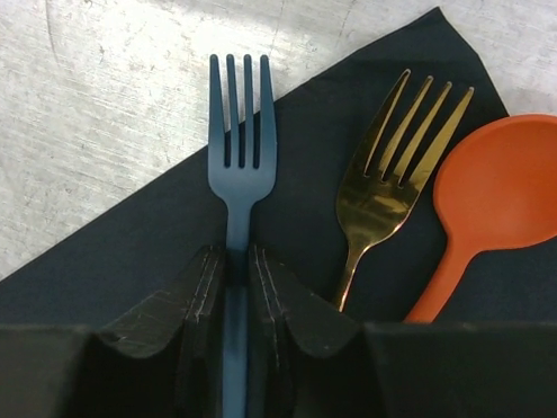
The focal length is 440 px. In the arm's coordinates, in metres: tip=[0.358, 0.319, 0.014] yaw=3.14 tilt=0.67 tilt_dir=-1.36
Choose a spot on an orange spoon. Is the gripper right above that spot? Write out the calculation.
Orange spoon: at (518, 181)
Going straight down, the gripper lands at: (228, 250)
Offset right in the picture ~ 0.086 m
Offset up in the picture ~ 0.027 m
Picture right, in the arm's axes = (cos(yaw), sin(yaw)) = (cos(3.14), sin(3.14)) = (-1.000, 0.002)
Picture up, in the arm's axes = (-sin(yaw), cos(yaw)) = (-0.002, -1.000)
Move = offset right * picture right + offset up * picture up = 0.086 * (-1.000, 0.002) + 0.027 * (-0.002, -1.000) = (-0.086, -0.027) m
New position = tip + move = (0.358, 0.319) + (-0.086, -0.027) = (0.272, 0.292) m
Distance to move = sqrt((-0.086)**2 + (-0.027)**2) = 0.090 m
Lined up (within 0.02 m)? 0.090 >= 0.02, so no
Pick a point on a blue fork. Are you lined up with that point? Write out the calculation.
Blue fork: at (241, 174)
Going straight down, the gripper lands at: (228, 250)
Offset right in the picture ~ 0.004 m
Offset up in the picture ~ 0.026 m
Picture right, in the arm's axes = (cos(yaw), sin(yaw)) = (cos(3.14), sin(3.14)) = (-1.000, 0.002)
Picture up, in the arm's axes = (-sin(yaw), cos(yaw)) = (-0.002, -1.000)
Move = offset right * picture right + offset up * picture up = 0.004 * (-1.000, 0.002) + 0.026 * (-0.002, -1.000) = (-0.004, -0.026) m
New position = tip + move = (0.358, 0.319) + (-0.004, -0.026) = (0.354, 0.293) m
Distance to move = sqrt((-0.004)**2 + (-0.026)**2) = 0.026 m
Lined up (within 0.02 m)? 0.026 >= 0.02, so no
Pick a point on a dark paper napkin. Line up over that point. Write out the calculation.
Dark paper napkin: at (131, 251)
Going straight down, the gripper lands at: (228, 250)
Offset right in the picture ~ -0.037 m
Offset up in the picture ~ -0.005 m
Picture right, in the arm's axes = (cos(yaw), sin(yaw)) = (cos(3.14), sin(3.14)) = (-1.000, 0.002)
Picture up, in the arm's axes = (-sin(yaw), cos(yaw)) = (-0.002, -1.000)
Move = offset right * picture right + offset up * picture up = -0.037 * (-1.000, 0.002) + (-0.005) * (-0.002, -1.000) = (0.037, 0.005) m
New position = tip + move = (0.358, 0.319) + (0.037, 0.005) = (0.395, 0.324) m
Distance to move = sqrt(0.037**2 + 0.005**2) = 0.037 m
Lined up to begin with (within 0.02 m)? 0.037 >= 0.02, so no
